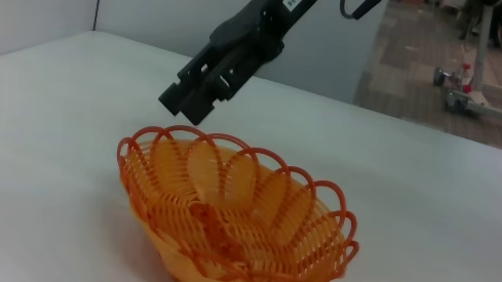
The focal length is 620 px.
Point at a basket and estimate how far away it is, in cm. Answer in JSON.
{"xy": [235, 229], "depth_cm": 39.2}
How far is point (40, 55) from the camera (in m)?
0.686
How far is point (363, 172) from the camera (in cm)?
56.4
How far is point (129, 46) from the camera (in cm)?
79.9
